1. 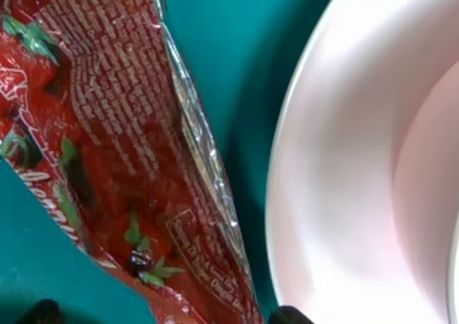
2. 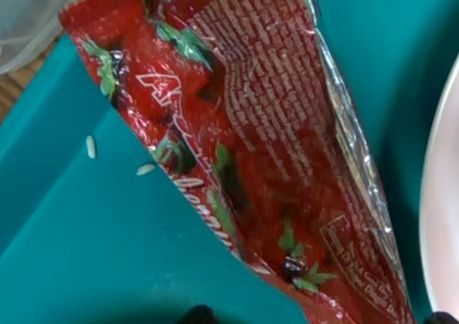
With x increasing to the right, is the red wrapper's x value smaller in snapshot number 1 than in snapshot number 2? yes
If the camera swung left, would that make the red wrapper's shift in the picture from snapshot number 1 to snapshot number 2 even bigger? yes
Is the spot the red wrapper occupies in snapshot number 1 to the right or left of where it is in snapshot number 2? left
